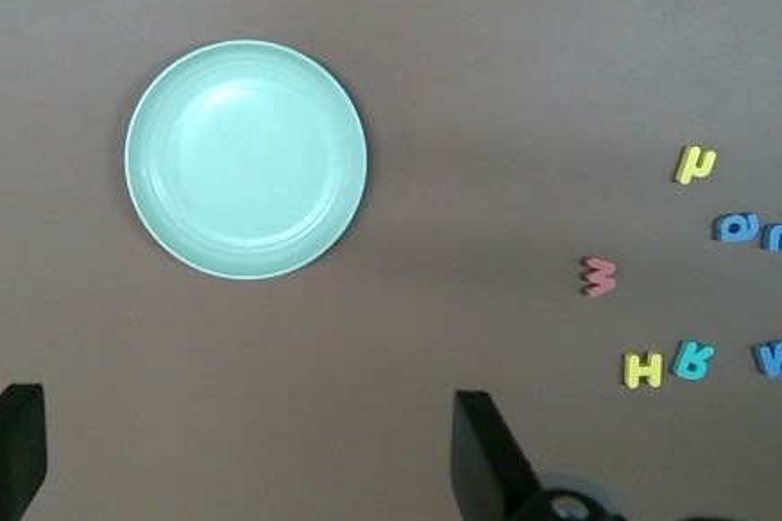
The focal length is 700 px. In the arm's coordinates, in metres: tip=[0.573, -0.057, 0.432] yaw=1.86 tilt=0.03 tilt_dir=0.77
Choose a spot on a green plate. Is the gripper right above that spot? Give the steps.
Green plate: pixel (247, 160)
Spot straight below the gripper: (275, 177)
Offset right in the picture ≈ -0.023 m
Offset up in the picture ≈ 0.015 m
Picture right, in the arm's axes = (cos(yaw), sin(yaw)) = (cos(1.86), sin(1.86)) = (-0.285, 0.958)
Picture up, in the arm's axes = (-sin(yaw), cos(yaw)) = (-0.958, -0.285)
Move = offset right × picture right + offset up × picture up = -0.023 × (-0.285, 0.958) + 0.015 × (-0.958, -0.285) = (-0.008, -0.026) m
New position = tip + move = (0.573, -0.057) + (-0.008, -0.026) = (0.565, -0.083) m
Length of the move = √((-0.008)² + (-0.026)²) = 0.027 m
Lined up (within 0.02 m)? 0.027 ≥ 0.02, so no
